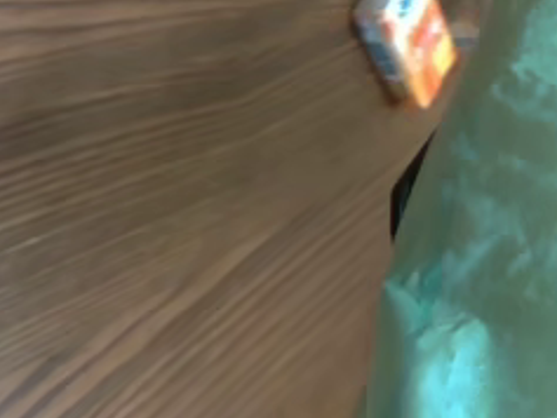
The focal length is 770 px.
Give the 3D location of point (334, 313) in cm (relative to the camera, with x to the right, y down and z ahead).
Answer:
(3.5, 6.3, 46.4)

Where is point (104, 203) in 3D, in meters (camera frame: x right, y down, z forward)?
(-0.069, -0.001, 0.341)

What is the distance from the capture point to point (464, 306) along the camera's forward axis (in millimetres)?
78

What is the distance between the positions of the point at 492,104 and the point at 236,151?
1.010 feet

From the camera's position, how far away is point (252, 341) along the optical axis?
41.2cm

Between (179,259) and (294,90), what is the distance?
0.381ft

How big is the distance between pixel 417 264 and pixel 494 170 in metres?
0.01

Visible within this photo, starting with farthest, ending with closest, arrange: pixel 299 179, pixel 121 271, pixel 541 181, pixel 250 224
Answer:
pixel 299 179 → pixel 250 224 → pixel 121 271 → pixel 541 181

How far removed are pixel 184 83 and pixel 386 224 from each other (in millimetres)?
182

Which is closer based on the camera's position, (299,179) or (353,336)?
(299,179)

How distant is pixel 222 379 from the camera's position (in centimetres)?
39.8

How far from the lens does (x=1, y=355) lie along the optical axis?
31.2cm

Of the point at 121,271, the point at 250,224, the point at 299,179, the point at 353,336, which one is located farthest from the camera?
the point at 353,336

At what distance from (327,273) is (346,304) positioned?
29 mm

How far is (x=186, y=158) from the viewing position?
37.3 centimetres

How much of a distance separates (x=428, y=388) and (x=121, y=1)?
0.30 meters

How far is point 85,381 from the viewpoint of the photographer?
1.110 ft

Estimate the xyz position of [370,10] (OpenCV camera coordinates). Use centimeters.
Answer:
(5.4, -11.4, 44.9)

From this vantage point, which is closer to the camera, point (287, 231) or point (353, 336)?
point (287, 231)

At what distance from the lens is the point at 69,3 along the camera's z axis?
32.6 centimetres

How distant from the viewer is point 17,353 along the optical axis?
0.32 meters

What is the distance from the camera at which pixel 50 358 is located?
0.33 meters

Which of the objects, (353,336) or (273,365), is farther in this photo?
(353,336)
